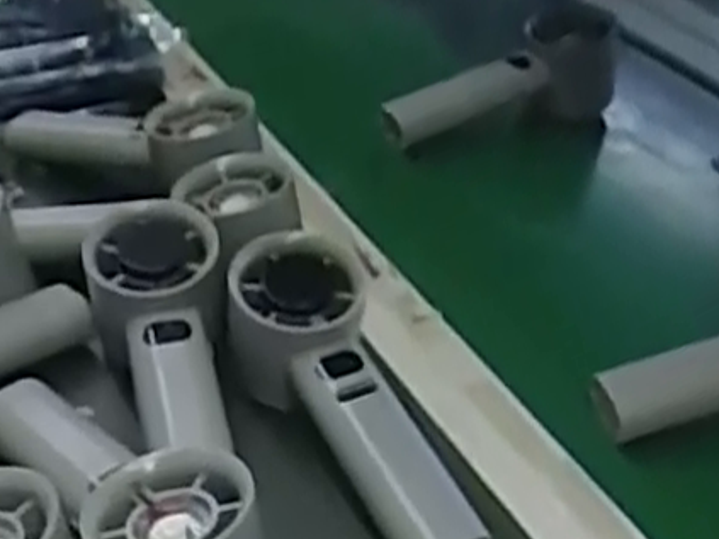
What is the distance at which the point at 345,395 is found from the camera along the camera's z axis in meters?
0.477

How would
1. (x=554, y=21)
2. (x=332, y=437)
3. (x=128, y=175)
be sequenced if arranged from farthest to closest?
(x=554, y=21), (x=128, y=175), (x=332, y=437)

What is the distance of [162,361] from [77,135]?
210 mm

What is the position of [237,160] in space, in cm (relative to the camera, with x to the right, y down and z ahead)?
(-6.0, -5.3, 58.6)

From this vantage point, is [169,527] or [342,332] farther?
[342,332]

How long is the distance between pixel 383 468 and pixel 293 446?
0.219 feet

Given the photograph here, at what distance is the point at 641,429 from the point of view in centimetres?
51.2

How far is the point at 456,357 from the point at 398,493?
0.409 ft

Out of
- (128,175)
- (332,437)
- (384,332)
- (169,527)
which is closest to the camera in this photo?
(169,527)

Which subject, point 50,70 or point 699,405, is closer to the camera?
point 699,405

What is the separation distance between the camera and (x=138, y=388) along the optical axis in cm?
52.0

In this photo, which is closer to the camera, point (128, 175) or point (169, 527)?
point (169, 527)

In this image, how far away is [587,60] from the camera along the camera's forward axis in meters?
0.775

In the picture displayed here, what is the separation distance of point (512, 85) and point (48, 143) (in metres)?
0.291

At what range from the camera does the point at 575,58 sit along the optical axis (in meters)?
0.774

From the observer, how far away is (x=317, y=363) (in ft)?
1.591

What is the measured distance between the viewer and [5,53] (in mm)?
710

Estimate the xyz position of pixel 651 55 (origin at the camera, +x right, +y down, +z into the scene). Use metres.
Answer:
(0.190, -0.139, 0.775)

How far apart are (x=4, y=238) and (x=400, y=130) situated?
0.287 m

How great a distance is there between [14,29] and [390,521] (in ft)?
1.439

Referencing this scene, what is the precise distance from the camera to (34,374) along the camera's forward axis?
0.508 m

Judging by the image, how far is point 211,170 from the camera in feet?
1.909

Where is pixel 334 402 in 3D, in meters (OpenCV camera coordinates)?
(-0.010, 0.052, 0.477)
